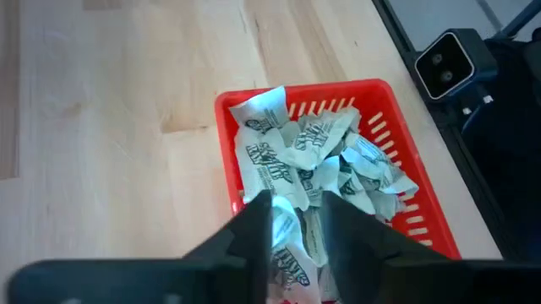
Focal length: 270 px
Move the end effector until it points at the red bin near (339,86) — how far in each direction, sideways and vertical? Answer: The offset is 31 mm to the right and 37 mm up.
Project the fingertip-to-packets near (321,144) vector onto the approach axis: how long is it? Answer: 53 mm.
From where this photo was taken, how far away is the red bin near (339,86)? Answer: Approximately 171 mm.
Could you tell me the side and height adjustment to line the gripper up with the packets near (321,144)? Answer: Adjust 17 mm to the right and 7 mm up.
